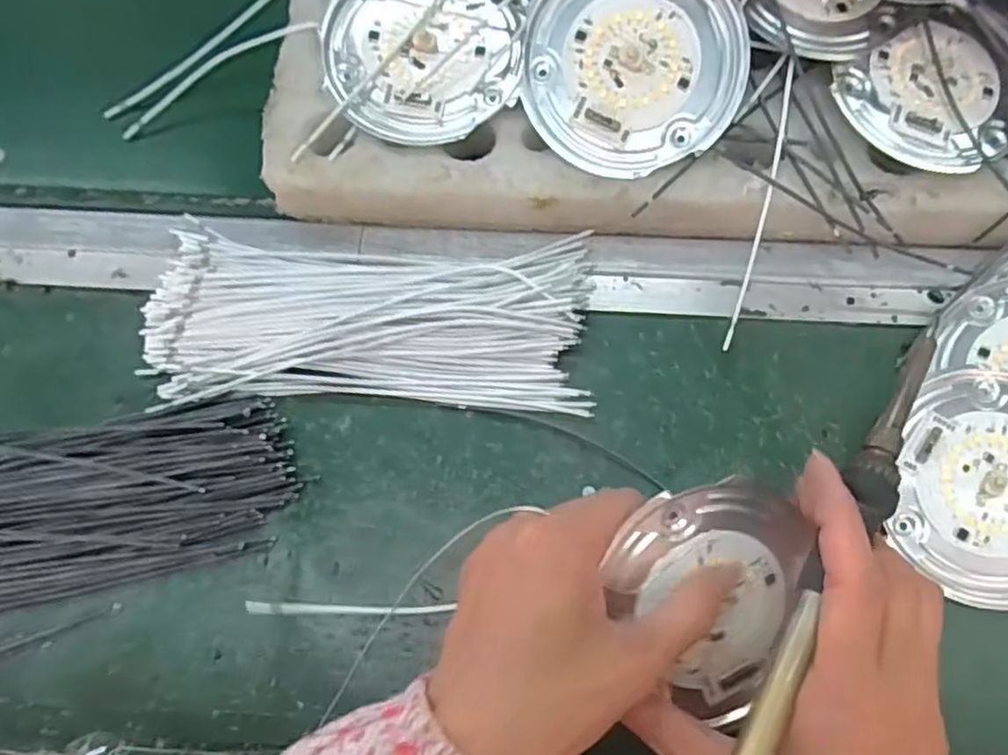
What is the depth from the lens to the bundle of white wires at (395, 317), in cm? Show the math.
Edges: (142, 309), (581, 323)
Physical size across the line of sight: about 21.1 cm
Size in pixels = sqrt((581 - 142)^2 + (323 - 309)^2) = 439 px
Focal length: about 680 px
Depth = focal length * physical size / size in pixels = 680 * 21.1 / 439 = 32.7 cm
